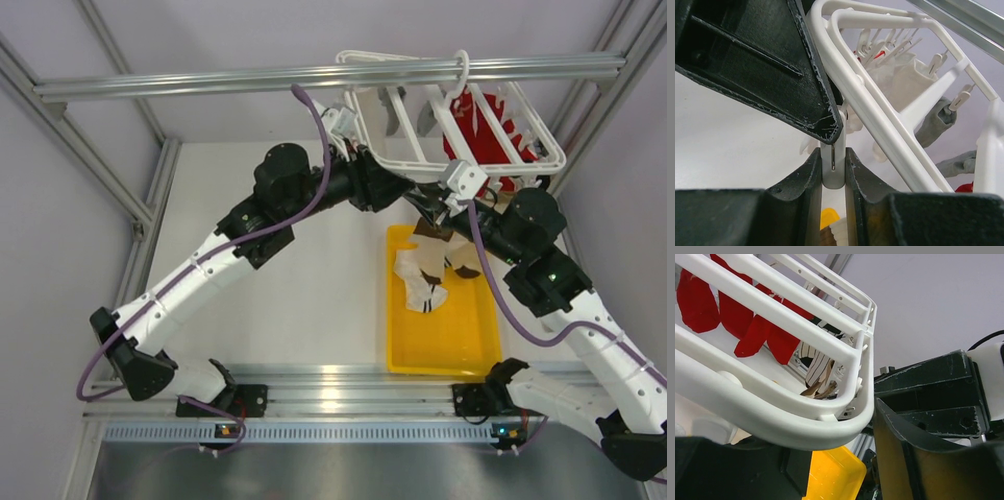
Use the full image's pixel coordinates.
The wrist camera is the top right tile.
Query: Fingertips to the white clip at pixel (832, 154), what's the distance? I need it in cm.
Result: ~3.0 cm
